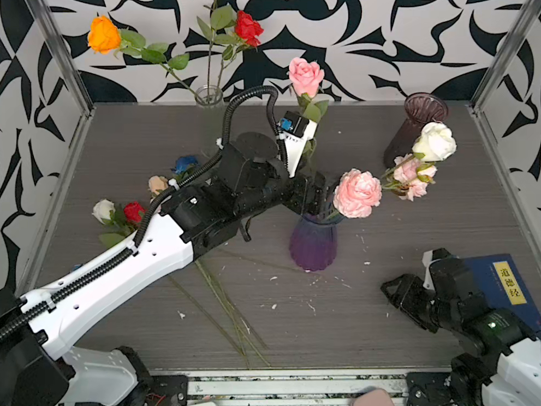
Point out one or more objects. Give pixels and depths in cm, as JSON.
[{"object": "large red artificial rose", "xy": [248, 30], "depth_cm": 93.1}, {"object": "orange artificial rose", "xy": [105, 34], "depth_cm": 77.3}, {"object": "dark maroon glass vase", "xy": [422, 109], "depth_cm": 98.7}]
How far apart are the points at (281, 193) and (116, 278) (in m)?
0.256
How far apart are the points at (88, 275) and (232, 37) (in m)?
0.633
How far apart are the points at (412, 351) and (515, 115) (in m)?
0.699
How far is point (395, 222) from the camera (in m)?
0.998
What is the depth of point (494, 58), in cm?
116.9
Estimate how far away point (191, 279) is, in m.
0.909
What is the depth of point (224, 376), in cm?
78.9
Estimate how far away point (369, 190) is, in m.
0.653
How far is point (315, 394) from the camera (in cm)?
76.7
